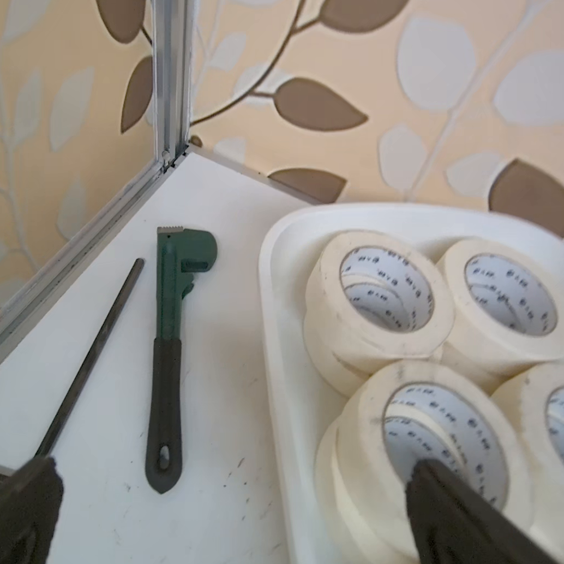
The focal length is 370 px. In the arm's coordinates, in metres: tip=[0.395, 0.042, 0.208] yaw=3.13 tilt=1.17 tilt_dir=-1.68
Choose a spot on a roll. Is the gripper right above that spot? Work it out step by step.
Roll: pixel (358, 430)
Where the gripper would land: (175, 545)
Error right in the picture ≈ 0.099 m
Error up in the picture ≈ 0.048 m
Picture right, in the arm's axes = (cos(yaw), sin(yaw)) = (cos(3.13), sin(3.13)) = (-1.000, 0.012)
Picture up, in the arm's axes = (-sin(yaw), cos(yaw)) = (-0.012, -1.000)
Move = error right · picture right + error up · picture up = 0.099 · (-1.000, 0.012) + 0.048 · (-0.012, -1.000) = (-0.100, -0.047) m
New position = tip + move = (0.395, 0.042) + (-0.100, -0.047) = (0.295, -0.005) m
Distance to move = √((-0.100)² + (-0.047)²) = 0.110 m
Lined up (within 0.02 m)? 0.110 ≥ 0.02, so no
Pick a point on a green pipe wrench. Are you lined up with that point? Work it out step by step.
Green pipe wrench: pixel (173, 340)
Where the gripper would land: (175, 545)
Error right in the picture ≈ -0.017 m
Error up in the picture ≈ 0.130 m
Picture right, in the arm's axes = (cos(yaw), sin(yaw)) = (cos(3.13), sin(3.13)) = (-1.000, 0.012)
Picture up, in the arm's axes = (-sin(yaw), cos(yaw)) = (-0.012, -1.000)
Move = error right · picture right + error up · picture up = -0.017 · (-1.000, 0.012) + 0.130 · (-0.012, -1.000) = (0.015, -0.130) m
New position = tip + move = (0.395, 0.042) + (0.015, -0.130) = (0.410, -0.088) m
Distance to move = √(0.015² + (-0.130)²) = 0.131 m
Lined up (within 0.02 m)? 0.131 ≥ 0.02, so no
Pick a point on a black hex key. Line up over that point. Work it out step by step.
Black hex key: pixel (89, 361)
Where the gripper would land: (175, 545)
Error right in the picture ≈ -0.081 m
Error up in the picture ≈ 0.113 m
Picture right, in the arm's axes = (cos(yaw), sin(yaw)) = (cos(3.13), sin(3.13)) = (-1.000, 0.012)
Picture up, in the arm's axes = (-sin(yaw), cos(yaw)) = (-0.012, -1.000)
Move = error right · picture right + error up · picture up = -0.081 · (-1.000, 0.012) + 0.113 · (-0.012, -1.000) = (0.080, -0.114) m
New position = tip + move = (0.395, 0.042) + (0.080, -0.114) = (0.475, -0.072) m
Distance to move = √(0.080² + (-0.114)²) = 0.139 m
Lined up before moving (within 0.02 m)? 0.139 ≥ 0.02, so no
